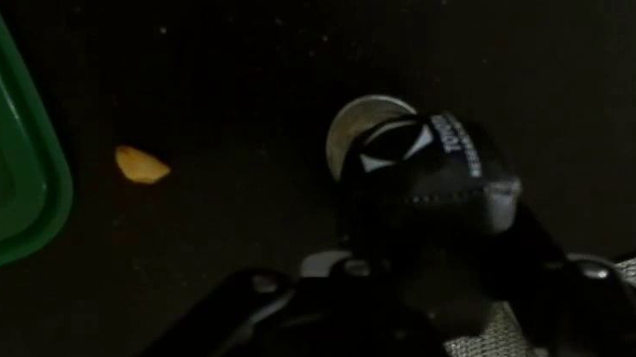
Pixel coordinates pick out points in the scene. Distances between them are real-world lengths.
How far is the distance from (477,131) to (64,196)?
4.69 inches

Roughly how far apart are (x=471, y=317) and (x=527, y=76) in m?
0.092

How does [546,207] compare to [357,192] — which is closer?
[357,192]

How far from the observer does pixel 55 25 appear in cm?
17.1

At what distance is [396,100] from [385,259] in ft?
0.243

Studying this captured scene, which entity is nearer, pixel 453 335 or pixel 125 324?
pixel 453 335

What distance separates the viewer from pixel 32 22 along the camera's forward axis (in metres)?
0.169

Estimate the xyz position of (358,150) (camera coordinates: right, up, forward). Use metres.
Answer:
(0.010, 0.007, 0.154)

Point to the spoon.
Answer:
(361, 123)

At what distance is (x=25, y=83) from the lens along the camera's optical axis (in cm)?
17.2

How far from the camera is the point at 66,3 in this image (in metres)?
0.169

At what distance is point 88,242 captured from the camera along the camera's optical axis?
194 millimetres

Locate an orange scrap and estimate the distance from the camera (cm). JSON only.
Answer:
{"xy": [143, 165], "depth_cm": 18.5}

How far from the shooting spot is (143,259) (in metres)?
0.201

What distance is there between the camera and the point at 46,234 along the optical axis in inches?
7.38

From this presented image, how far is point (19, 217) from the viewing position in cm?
18.3

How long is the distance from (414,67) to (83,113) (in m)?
0.100

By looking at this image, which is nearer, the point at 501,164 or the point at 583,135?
the point at 501,164

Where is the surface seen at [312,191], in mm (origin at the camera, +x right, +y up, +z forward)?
(-2, -4, 204)
